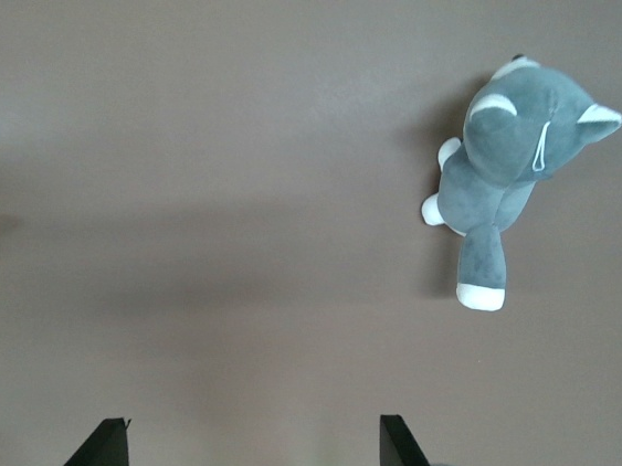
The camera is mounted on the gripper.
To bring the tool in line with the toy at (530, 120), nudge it right.
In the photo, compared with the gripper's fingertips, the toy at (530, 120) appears higher.
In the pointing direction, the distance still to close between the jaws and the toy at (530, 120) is 250 millimetres.
